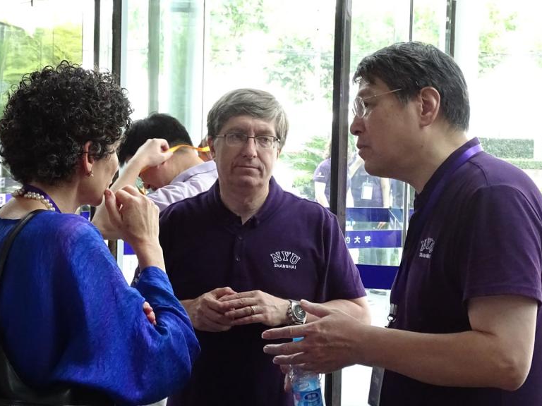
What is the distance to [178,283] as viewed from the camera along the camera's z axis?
2559 mm

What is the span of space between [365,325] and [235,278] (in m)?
0.87

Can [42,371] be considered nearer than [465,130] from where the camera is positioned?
Yes

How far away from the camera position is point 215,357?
248cm

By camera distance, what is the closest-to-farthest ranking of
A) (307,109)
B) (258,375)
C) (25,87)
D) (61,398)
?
(61,398)
(25,87)
(258,375)
(307,109)

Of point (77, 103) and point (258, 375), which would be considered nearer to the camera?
point (77, 103)

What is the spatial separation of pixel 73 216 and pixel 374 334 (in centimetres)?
70

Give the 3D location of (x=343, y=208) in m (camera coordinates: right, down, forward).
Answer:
(0.42, 0.04, 4.47)

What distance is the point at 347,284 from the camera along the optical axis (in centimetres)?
259

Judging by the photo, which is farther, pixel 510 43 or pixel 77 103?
pixel 510 43

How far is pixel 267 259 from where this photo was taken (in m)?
2.53

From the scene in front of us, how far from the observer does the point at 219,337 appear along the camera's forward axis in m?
2.49

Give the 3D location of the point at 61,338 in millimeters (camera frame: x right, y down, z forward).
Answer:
(-439, 284, 1585)

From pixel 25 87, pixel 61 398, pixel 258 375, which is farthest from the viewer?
pixel 258 375

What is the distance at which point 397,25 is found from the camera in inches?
191

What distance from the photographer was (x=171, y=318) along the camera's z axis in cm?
174

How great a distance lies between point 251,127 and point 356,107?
67 centimetres

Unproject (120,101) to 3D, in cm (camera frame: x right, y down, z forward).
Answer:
(-37, -25, 188)

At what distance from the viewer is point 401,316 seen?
1.84 metres

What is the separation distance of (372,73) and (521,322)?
2.42 feet

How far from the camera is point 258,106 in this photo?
2.65 metres

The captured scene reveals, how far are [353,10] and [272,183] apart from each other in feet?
6.89

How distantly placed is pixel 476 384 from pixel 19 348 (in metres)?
0.94
